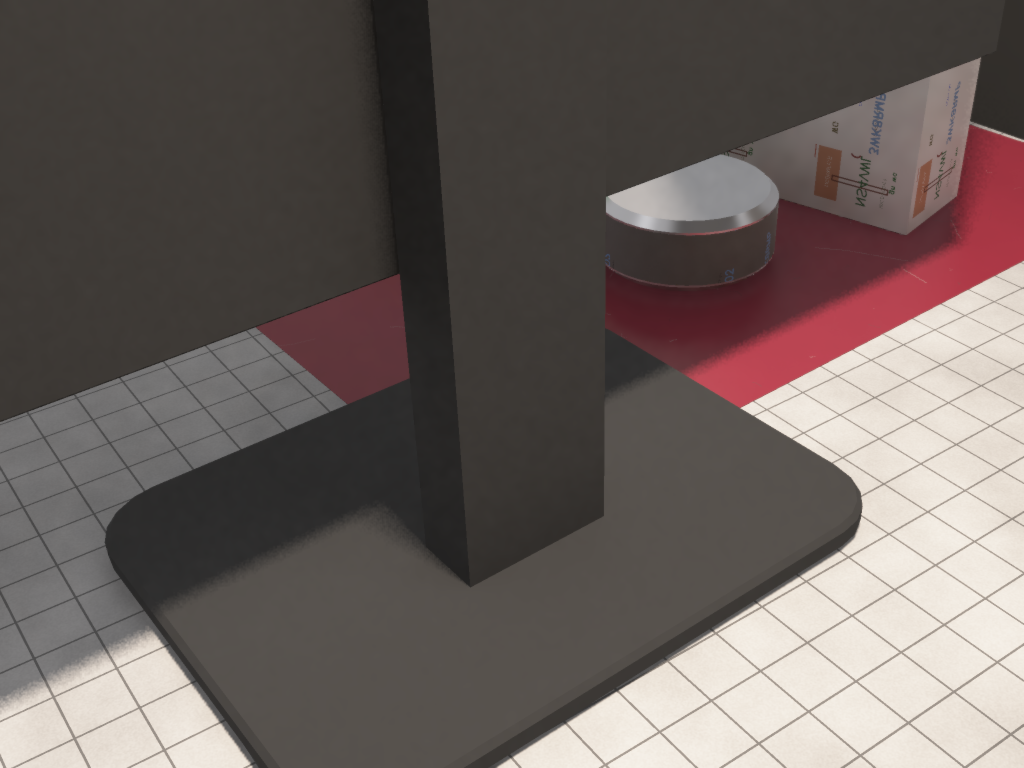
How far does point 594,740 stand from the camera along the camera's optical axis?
1.155 feet

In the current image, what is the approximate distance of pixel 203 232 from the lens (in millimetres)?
311

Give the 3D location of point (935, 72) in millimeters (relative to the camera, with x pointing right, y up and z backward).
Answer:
(160, 118, -471)

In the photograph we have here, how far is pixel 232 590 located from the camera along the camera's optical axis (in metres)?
0.39

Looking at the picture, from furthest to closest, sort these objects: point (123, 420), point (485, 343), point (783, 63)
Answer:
point (123, 420) > point (783, 63) > point (485, 343)

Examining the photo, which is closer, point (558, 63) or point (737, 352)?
point (558, 63)

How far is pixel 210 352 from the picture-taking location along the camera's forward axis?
1.754 feet

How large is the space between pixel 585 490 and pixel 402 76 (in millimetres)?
155

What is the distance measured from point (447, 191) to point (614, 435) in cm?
16.3

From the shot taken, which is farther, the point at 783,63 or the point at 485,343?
the point at 783,63

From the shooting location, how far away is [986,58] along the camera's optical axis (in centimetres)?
100.8

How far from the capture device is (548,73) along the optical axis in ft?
1.05

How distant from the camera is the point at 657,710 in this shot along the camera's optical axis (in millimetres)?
360

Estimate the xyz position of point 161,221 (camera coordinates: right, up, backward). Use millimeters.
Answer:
(-85, 39, -302)

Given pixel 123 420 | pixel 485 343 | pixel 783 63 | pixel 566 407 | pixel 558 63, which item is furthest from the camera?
pixel 123 420

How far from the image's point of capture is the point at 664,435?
455 mm

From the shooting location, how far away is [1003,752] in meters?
0.34

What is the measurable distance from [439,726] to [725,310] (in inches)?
10.44

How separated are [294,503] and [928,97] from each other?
34.0 centimetres

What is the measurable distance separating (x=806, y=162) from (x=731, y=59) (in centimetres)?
23.2

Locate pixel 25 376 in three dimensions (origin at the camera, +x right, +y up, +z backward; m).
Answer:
(-0.116, 0.002, -0.298)
